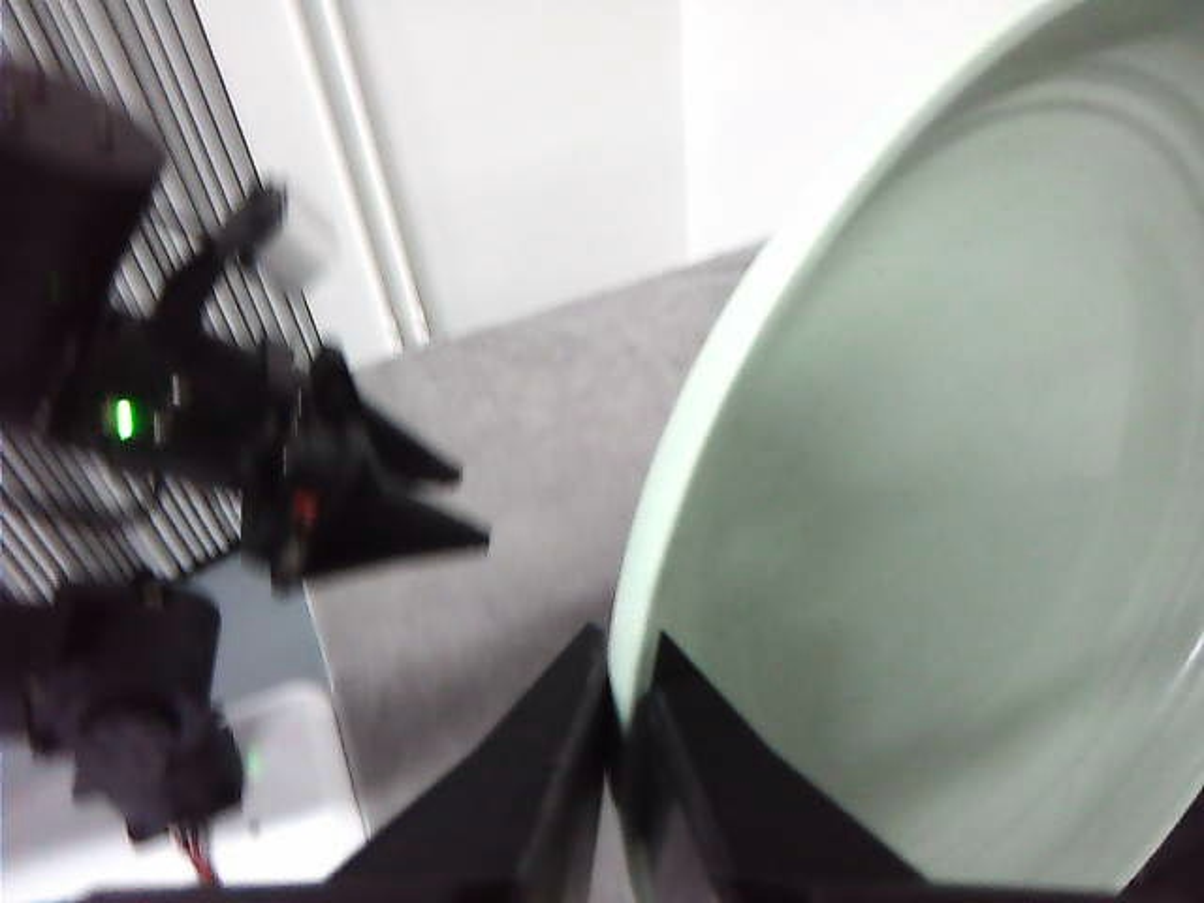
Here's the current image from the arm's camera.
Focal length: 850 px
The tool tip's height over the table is 323 millimeters.
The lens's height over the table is 425 millimeters.
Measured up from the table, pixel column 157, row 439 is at 267 millimeters.
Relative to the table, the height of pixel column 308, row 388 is 253 millimeters.
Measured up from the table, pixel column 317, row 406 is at 246 millimeters.
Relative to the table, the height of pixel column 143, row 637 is 126 millimeters.
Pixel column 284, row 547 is 218 millimeters above the table.
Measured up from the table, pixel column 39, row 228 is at 346 millimeters.
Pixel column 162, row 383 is 283 millimeters above the table.
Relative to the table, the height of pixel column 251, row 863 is 0 millimeters.
